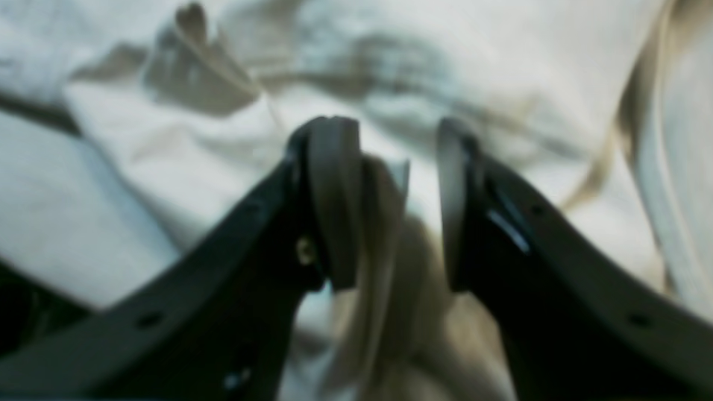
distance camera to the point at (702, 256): 108mm
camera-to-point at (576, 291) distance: 57mm
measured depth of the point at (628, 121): 125mm
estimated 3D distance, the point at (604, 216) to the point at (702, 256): 29mm
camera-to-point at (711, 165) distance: 113mm
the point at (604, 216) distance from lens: 116mm
